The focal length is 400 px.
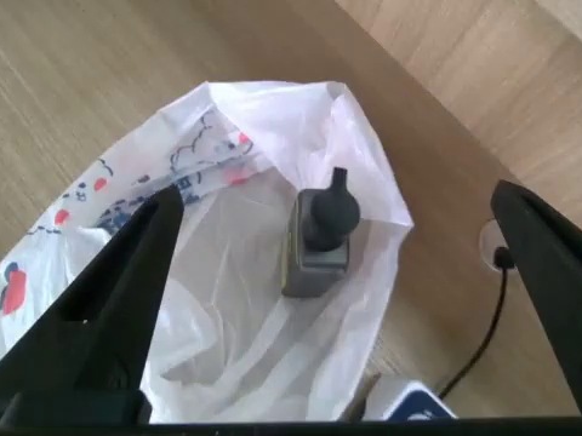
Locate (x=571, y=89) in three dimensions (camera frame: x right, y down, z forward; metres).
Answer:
(0.224, -0.103, 0.307)

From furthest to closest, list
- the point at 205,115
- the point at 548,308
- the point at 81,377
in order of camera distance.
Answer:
the point at 205,115 > the point at 548,308 > the point at 81,377

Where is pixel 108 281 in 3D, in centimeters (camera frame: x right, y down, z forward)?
(-4.0, 1.4, 8.9)

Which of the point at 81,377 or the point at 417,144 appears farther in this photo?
the point at 417,144

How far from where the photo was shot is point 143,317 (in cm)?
9.2

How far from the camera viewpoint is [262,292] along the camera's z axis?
1.131ft

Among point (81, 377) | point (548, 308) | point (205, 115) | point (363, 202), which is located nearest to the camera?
point (81, 377)

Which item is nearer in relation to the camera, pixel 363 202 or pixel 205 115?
pixel 363 202

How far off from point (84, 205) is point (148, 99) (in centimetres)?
16.1

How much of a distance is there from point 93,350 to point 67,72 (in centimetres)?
40.4

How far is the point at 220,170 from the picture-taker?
1.212 ft

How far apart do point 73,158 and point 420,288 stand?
13.39 inches

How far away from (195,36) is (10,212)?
24.6 centimetres

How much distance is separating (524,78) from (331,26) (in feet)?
0.712

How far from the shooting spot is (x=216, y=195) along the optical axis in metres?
0.366

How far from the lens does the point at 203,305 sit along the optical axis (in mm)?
335

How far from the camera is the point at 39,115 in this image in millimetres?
372

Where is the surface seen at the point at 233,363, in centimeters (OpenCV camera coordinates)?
(-4.6, 11.7, 31.9)

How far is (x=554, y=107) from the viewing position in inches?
12.82

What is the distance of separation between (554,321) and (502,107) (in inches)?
13.33

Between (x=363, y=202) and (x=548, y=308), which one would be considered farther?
(x=363, y=202)

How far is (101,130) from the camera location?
0.374 meters

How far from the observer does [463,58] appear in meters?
0.371
